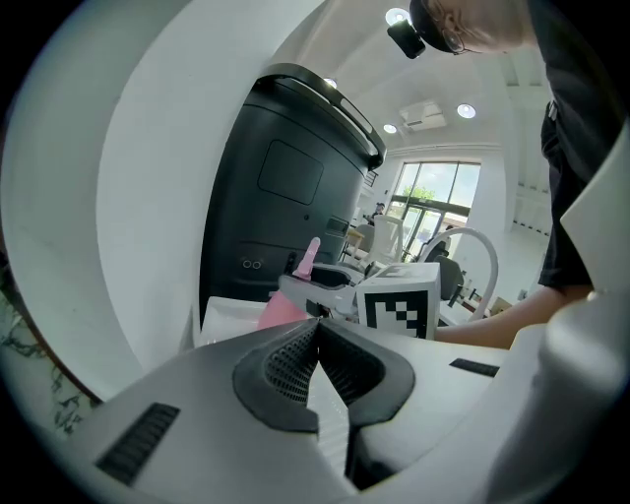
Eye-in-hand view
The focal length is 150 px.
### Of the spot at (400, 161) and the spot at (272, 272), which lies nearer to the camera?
The spot at (272, 272)

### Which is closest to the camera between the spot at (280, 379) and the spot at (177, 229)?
The spot at (280, 379)

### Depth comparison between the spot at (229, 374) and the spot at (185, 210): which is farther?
The spot at (185, 210)

